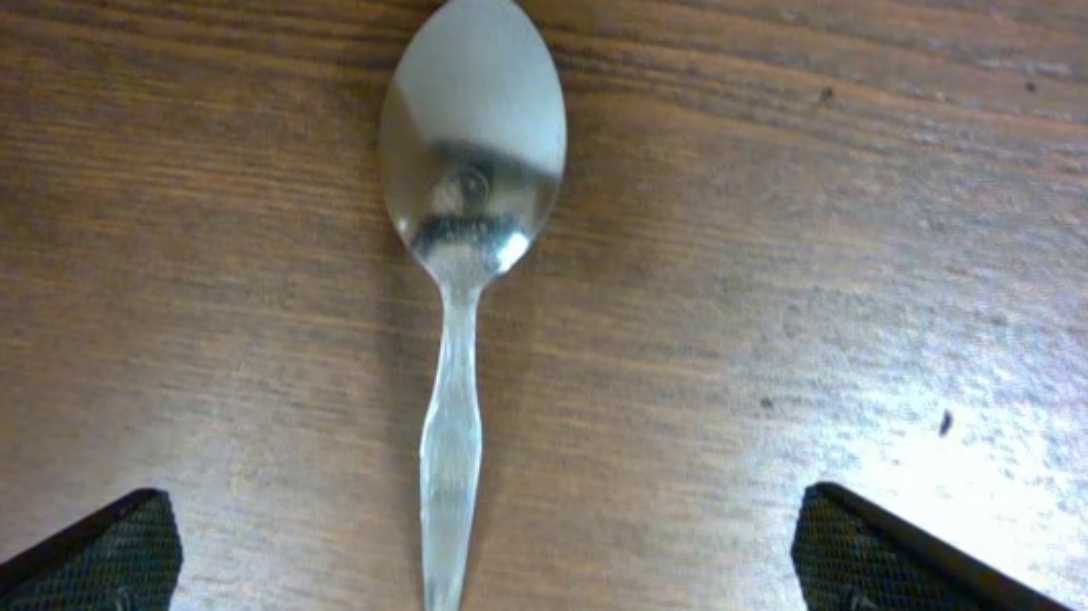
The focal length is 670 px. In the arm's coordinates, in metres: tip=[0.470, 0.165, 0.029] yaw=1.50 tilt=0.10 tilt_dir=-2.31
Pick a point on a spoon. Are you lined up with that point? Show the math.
Spoon: at (474, 119)
Going straight down, the gripper lands at: (501, 391)
Offset right in the image ≈ -0.004 m
Offset up in the image ≈ 0.053 m
Image right, in the arm's axes = (cos(yaw), sin(yaw)) = (cos(1.50), sin(1.50)) = (0.071, 0.997)
Image up, in the arm's axes = (-sin(yaw), cos(yaw)) = (-0.997, 0.071)
Move = offset right × image right + offset up × image up = -0.004 × (0.071, 0.997) + 0.053 × (-0.997, 0.071) = (-0.053, 0.000) m
Goal = tip + move = (0.470, 0.165) + (-0.053, 0.000) = (0.417, 0.165) m
Distance to move = √((-0.053)² + 0.000²) = 0.053 m
Lined up (within 0.02 m)? 0.053 ≥ 0.02, so no
